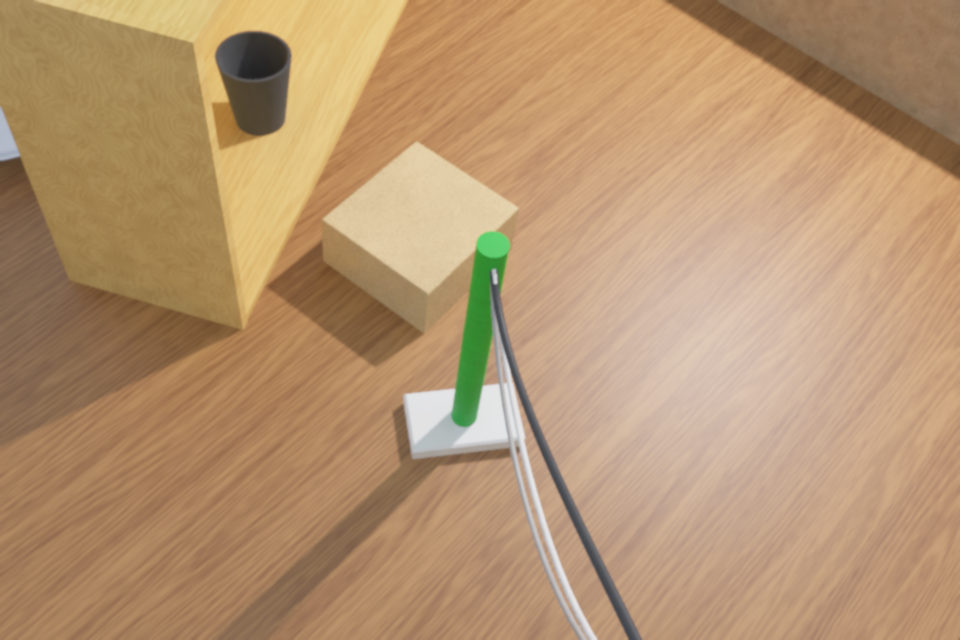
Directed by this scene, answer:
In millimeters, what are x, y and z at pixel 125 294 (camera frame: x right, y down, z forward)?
(-302, -22, 868)

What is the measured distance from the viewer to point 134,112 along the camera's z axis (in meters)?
0.67

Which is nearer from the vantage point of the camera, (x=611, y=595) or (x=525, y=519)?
(x=611, y=595)

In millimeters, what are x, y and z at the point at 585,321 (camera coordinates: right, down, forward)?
(93, 1, 901)

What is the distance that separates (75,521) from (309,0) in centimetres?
60.8

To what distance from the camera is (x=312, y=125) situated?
38.99 inches

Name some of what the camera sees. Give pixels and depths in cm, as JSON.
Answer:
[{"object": "box", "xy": [415, 234], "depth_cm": 86.3}]

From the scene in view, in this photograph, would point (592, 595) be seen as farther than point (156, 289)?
No

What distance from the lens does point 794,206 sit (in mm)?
1003

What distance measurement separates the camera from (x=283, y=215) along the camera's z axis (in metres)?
0.92

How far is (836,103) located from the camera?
3.588 feet

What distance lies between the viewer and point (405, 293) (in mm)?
852

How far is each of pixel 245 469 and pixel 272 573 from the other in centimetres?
8.8

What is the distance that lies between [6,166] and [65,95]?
0.997 feet

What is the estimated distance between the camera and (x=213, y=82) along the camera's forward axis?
1010 mm

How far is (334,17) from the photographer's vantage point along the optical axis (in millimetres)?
1081

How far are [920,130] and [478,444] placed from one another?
621 mm

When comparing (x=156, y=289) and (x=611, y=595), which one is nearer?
(x=611, y=595)
